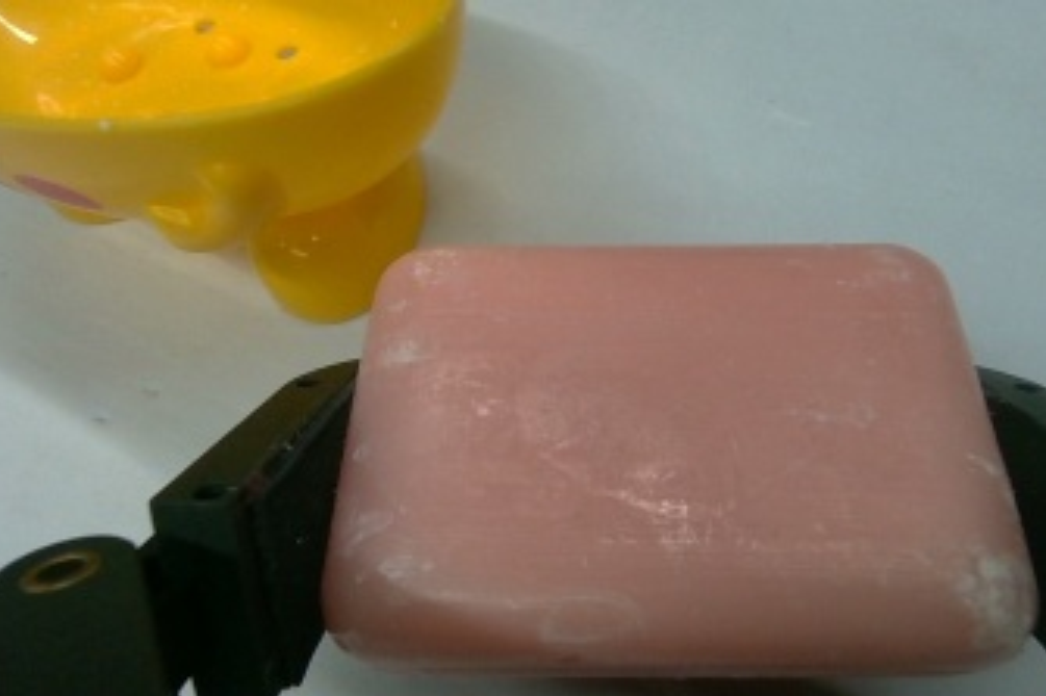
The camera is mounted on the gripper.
The actual length of the pink soap bar is close to sixty-nine millimetres.
Width-wise, the pink soap bar comes in at forty-eight millimetres.
